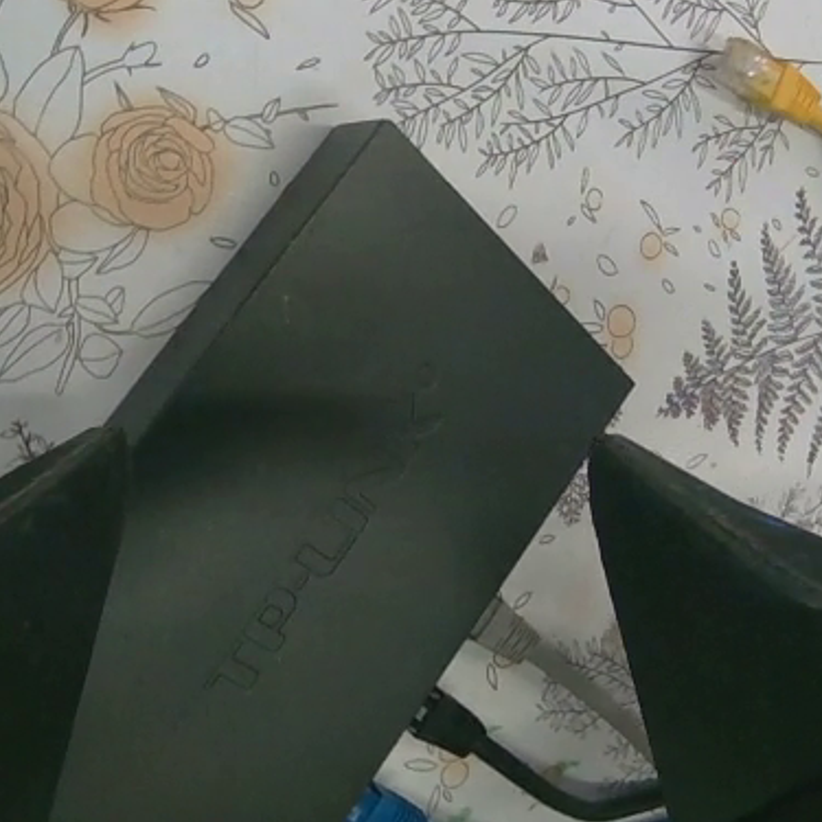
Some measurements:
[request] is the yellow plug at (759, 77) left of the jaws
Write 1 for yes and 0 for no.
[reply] 0
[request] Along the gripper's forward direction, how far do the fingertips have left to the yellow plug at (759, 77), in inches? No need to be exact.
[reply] 6
